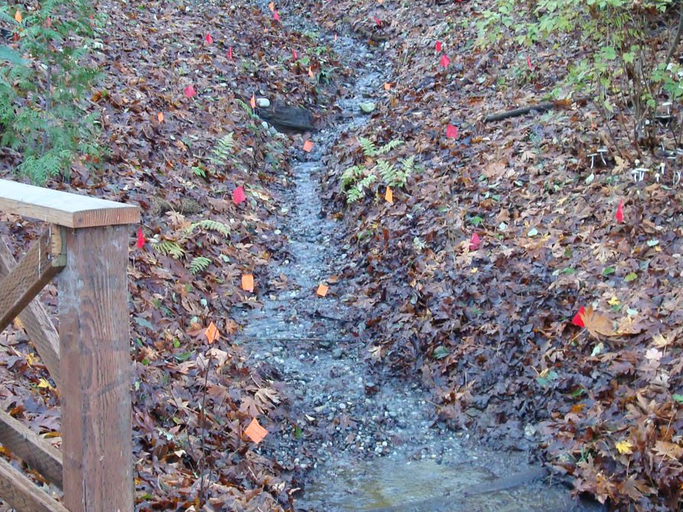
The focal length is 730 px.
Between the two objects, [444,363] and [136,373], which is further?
[444,363]

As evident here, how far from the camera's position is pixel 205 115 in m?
9.34

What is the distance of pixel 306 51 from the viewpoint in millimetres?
12562

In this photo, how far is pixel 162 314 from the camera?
5.78m

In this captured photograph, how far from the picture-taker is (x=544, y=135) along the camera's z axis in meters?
7.59

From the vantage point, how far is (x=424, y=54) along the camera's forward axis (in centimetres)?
1117

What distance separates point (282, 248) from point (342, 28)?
24.3ft

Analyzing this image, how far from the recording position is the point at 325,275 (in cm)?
745

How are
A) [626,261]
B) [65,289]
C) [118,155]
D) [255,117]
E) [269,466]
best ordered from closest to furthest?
[65,289]
[269,466]
[626,261]
[118,155]
[255,117]

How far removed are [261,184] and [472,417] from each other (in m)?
4.66

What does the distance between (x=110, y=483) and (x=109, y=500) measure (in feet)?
0.21

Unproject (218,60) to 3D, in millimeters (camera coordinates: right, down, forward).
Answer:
(-1887, -2999, 10940)

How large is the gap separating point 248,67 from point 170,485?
27.6 ft

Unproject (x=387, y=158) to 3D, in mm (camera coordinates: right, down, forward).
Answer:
(558, -1189, 8724)

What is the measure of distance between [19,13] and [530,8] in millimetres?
6277

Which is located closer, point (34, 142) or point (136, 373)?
point (136, 373)

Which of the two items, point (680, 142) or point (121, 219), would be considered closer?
point (121, 219)

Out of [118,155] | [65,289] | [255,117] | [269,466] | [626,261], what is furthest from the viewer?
[255,117]

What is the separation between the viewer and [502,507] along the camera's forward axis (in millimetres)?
4528

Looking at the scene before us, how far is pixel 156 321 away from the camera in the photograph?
18.6 feet

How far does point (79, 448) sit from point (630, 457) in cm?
347

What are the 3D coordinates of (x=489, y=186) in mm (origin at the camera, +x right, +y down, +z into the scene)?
(1489, -704, 7283)

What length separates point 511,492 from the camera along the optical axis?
468cm
